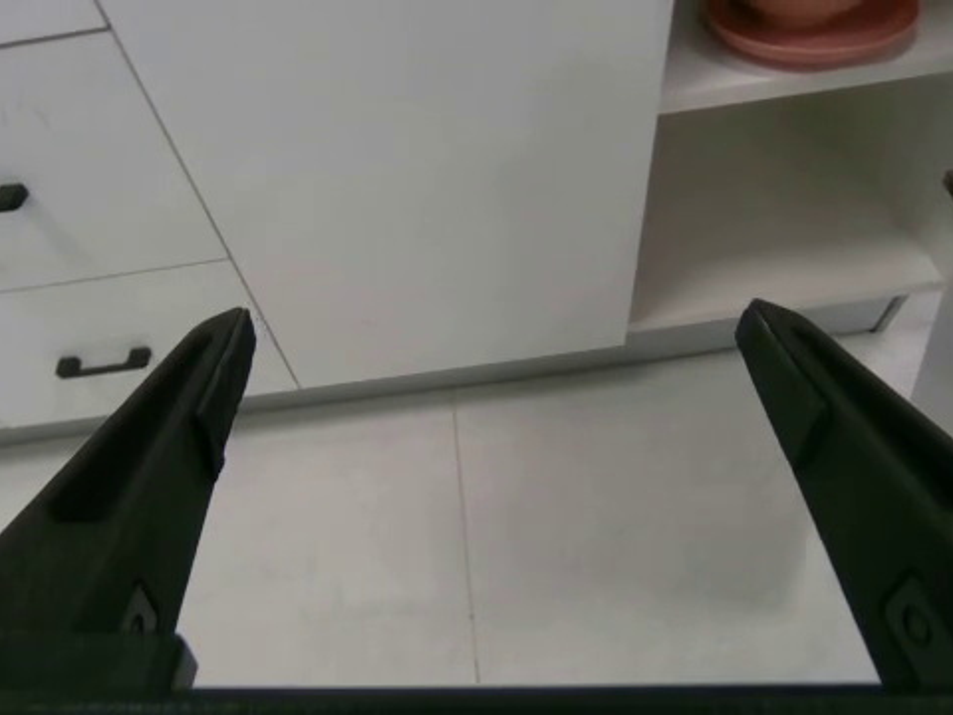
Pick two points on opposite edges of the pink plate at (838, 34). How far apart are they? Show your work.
Real span ≈ 15.8 cm
Edges: (717, 34), (912, 34)
Span in the image = 912 - 717 = 195 px
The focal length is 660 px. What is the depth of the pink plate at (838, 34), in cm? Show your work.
Depth = focal length × real span / span in the image = 660 × 15.8 / 195 = 53.5 cm
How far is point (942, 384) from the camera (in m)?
0.789
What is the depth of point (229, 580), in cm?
75.9
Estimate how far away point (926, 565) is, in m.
0.079
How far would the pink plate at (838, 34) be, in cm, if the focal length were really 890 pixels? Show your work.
Depth = focal length × real span / span in the image = 890 × 15.8 / 195 = 72.1 cm
